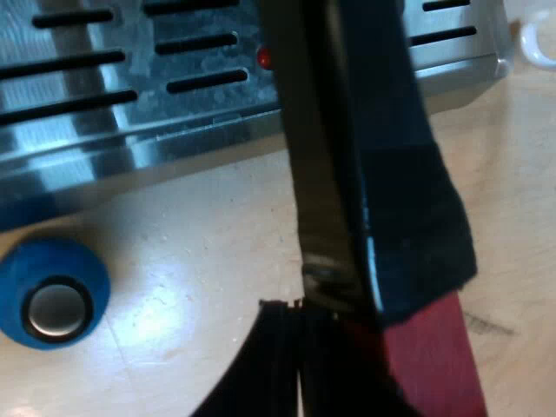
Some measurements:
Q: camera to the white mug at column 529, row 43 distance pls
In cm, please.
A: Around 42.3 cm.
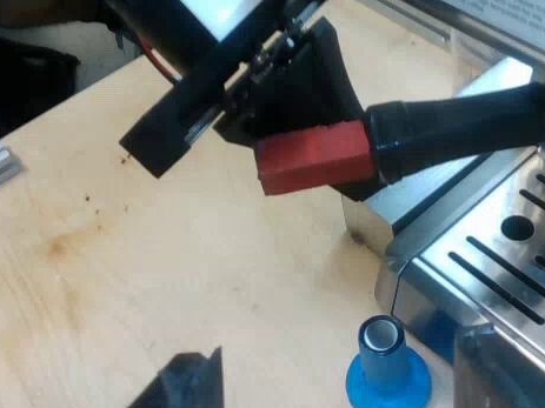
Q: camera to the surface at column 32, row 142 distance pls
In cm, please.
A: Around 62.8 cm.
